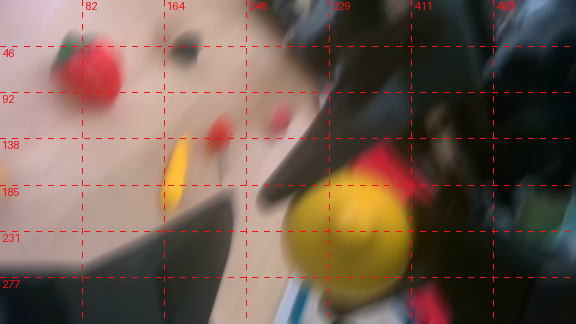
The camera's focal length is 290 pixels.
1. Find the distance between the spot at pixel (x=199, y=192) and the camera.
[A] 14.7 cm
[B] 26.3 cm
B
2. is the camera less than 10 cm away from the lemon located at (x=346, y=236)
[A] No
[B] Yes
B
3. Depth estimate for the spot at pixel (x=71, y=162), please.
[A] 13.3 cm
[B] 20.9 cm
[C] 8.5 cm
B
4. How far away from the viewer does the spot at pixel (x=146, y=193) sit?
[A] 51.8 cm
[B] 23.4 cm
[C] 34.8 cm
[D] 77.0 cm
B
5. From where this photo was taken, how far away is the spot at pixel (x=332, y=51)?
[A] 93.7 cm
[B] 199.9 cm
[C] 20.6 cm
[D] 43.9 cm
D
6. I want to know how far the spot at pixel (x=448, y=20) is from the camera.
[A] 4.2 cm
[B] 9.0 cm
B
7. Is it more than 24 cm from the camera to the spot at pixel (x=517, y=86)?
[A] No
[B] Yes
A
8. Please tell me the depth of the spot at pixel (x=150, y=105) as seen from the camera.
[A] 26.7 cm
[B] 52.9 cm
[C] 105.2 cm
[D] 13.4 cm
A
